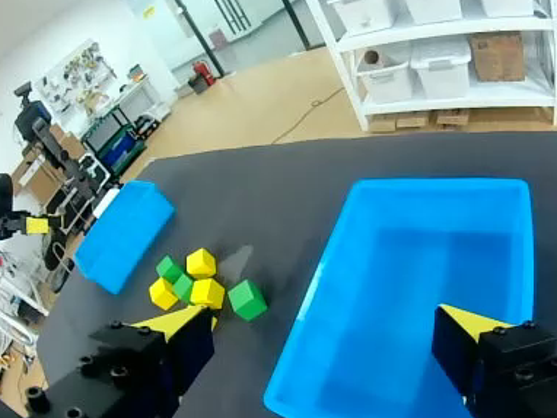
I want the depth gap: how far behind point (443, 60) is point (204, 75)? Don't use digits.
two hundred seventy-five centimetres
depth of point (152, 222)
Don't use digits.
fifty-seven centimetres
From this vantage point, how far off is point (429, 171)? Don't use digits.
thirty-six centimetres
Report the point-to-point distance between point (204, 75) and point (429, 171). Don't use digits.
four hundred fifteen centimetres
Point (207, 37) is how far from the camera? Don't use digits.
three hundred fifty-one centimetres
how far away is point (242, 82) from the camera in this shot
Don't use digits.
three hundred forty-five centimetres
